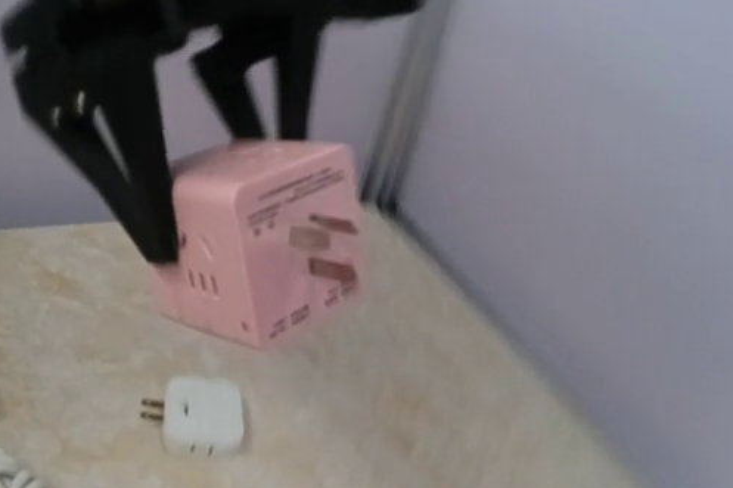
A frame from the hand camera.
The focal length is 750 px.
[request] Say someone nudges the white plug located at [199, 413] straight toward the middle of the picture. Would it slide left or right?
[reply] right
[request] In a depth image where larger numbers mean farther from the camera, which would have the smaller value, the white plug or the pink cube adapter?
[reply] the pink cube adapter
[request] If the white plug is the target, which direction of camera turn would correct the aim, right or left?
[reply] left
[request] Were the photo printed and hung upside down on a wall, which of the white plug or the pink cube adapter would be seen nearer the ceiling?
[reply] the white plug
